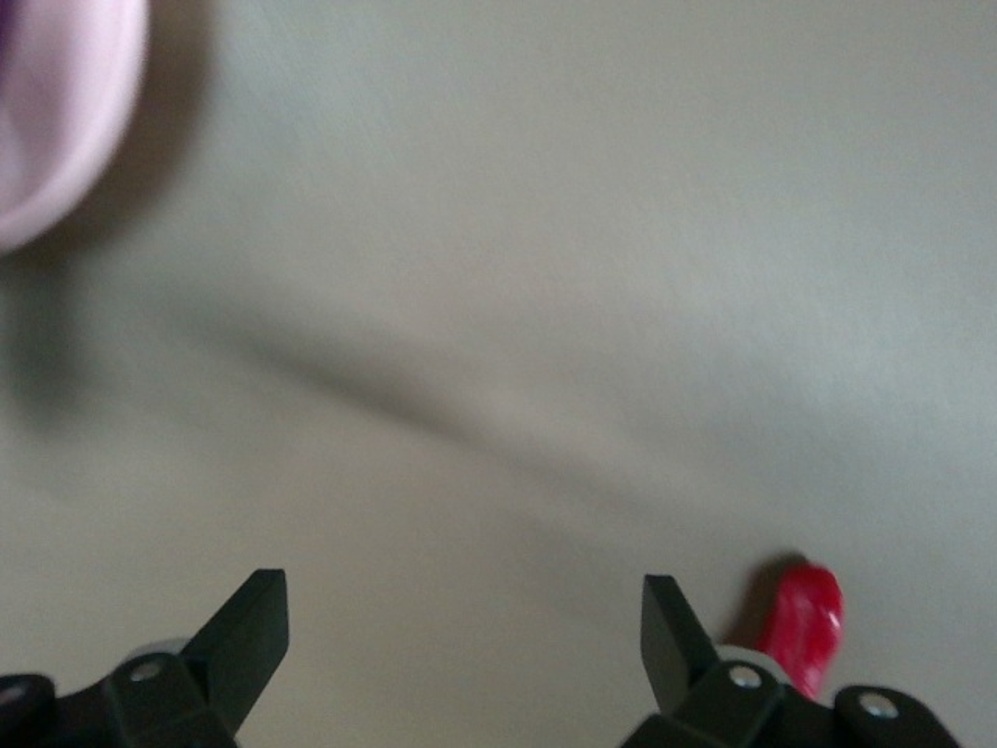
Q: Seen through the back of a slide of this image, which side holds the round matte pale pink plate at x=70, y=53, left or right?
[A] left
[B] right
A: [B] right
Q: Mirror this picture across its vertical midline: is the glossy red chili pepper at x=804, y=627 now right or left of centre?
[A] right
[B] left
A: [B] left
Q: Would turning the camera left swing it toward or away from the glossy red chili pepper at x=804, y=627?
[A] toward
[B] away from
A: [B] away from
